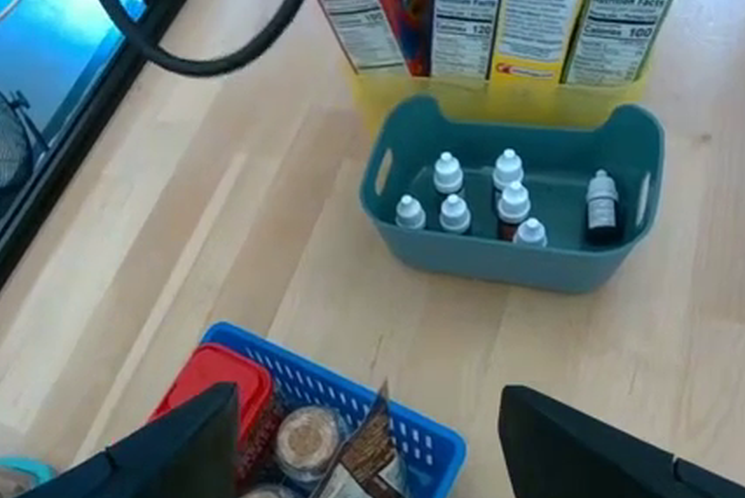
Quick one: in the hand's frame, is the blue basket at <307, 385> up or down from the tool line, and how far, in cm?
8.8 cm down
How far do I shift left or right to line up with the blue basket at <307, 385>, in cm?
1.5 cm to the left
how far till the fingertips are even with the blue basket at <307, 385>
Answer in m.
Approx. 0.179 m
